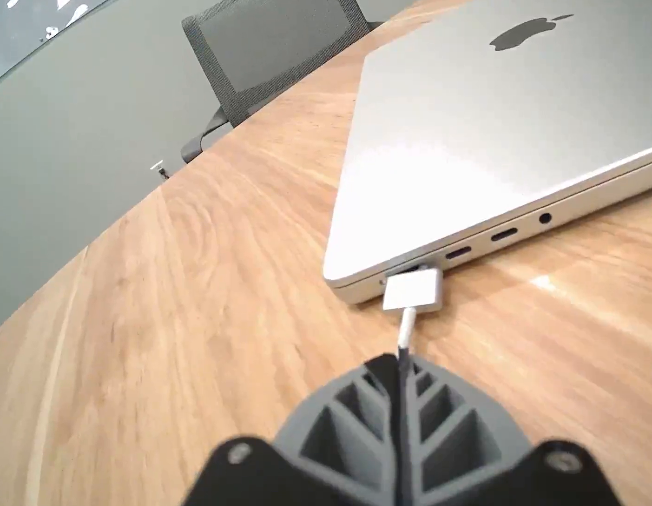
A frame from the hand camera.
Straight-line distance, the spot at pixel (527, 489) to the MacBook at (549, 93)? Answer in centimeters. Format: JSON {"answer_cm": 15.4}
the MacBook at (549, 93) further than 12 centimetres from cam
Format: JSON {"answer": true}
Estimate the camera's range to the spot at pixel (138, 162). Answer in centimeters. Format: JSON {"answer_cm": 215.4}
is the spot at pixel (158, 36) behind the spot at pixel (79, 423) depth-wise
Format: JSON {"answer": true}
How far away does the spot at pixel (527, 489) sit from the point where this was shot? Answer in centimeters. Format: JSON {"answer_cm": 6.3}
i need the depth for the spot at pixel (366, 252)
Answer in centimeters. Format: JSON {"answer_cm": 15.3}
The spot at pixel (14, 46) vs the spot at pixel (215, 10): how much deeper into the scene is the first? Answer in centimeters. Format: JSON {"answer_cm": 64.1}
Q: distance between the spot at pixel (138, 162) and the spot at pixel (366, 252)? Answer in centimeters. Format: JSON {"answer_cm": 223.1}
